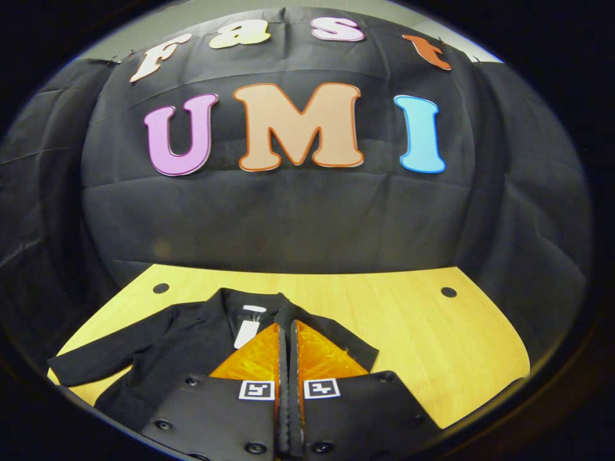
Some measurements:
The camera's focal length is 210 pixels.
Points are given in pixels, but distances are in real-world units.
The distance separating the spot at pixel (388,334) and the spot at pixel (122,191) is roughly 37.5 in.
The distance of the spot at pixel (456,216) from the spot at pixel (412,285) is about 13.1 in.
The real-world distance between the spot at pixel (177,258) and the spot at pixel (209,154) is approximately 17.1 in.
